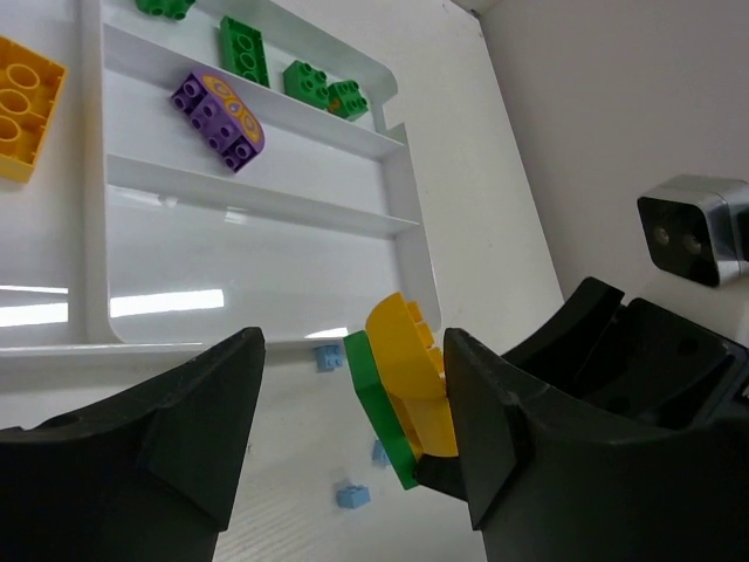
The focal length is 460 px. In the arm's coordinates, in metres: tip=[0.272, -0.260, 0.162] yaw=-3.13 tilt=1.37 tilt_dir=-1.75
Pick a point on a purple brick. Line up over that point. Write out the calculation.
Purple brick: pixel (227, 135)
Going straight down, the gripper lands at: (173, 399)
Offset right in the image ≈ -0.004 m
Offset up in the image ≈ 0.168 m
Image right, in the arm's axes = (cos(yaw), sin(yaw)) = (cos(-3.13), sin(-3.13)) = (-1.000, -0.012)
Image up, in the arm's axes = (-sin(yaw), cos(yaw)) = (0.012, -1.000)
Move = offset right · image right + offset up · image up = -0.004 · (-1.000, -0.012) + 0.168 · (0.012, -1.000) = (0.006, -0.168) m
New position = tip + move = (0.272, -0.260) + (0.006, -0.168) = (0.278, -0.428) m
Length of the move = √(0.006² + (-0.168)²) = 0.168 m
Already lined up (within 0.02 m)? 0.168 ≥ 0.02, so no
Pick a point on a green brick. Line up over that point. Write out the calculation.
Green brick: pixel (242, 52)
Going straight down, the gripper lands at: (173, 399)
Offset right in the image ≈ 0.001 m
Offset up in the image ≈ 0.258 m
Image right, in the arm's axes = (cos(yaw), sin(yaw)) = (cos(-3.13), sin(-3.13)) = (-1.000, -0.012)
Image up, in the arm's axes = (-sin(yaw), cos(yaw)) = (0.012, -1.000)
Move = offset right · image right + offset up · image up = 0.001 · (-1.000, -0.012) + 0.258 · (0.012, -1.000) = (0.002, -0.258) m
New position = tip + move = (0.272, -0.260) + (0.002, -0.258) = (0.274, -0.518) m
Length of the move = √(0.002² + (-0.258)²) = 0.258 m
Already lined up (within 0.02 m)? 0.258 ≥ 0.02, so no
